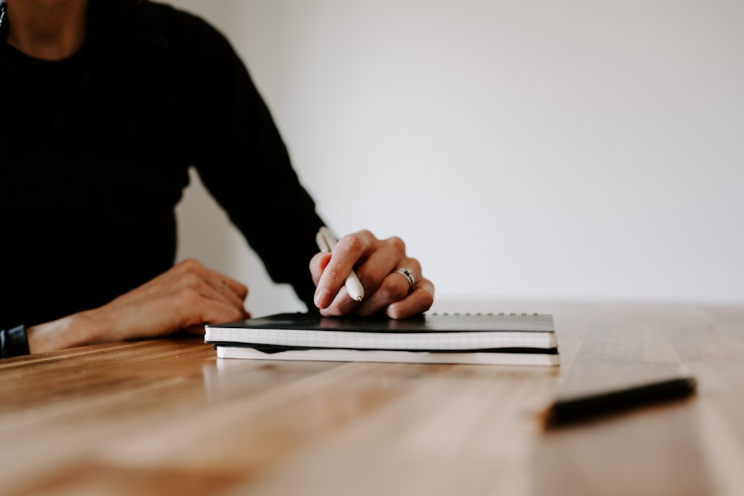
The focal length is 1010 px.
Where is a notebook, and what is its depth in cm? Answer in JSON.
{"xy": [392, 340], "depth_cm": 58.3}
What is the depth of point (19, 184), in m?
0.859
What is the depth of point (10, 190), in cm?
85.6
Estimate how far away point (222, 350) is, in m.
0.609
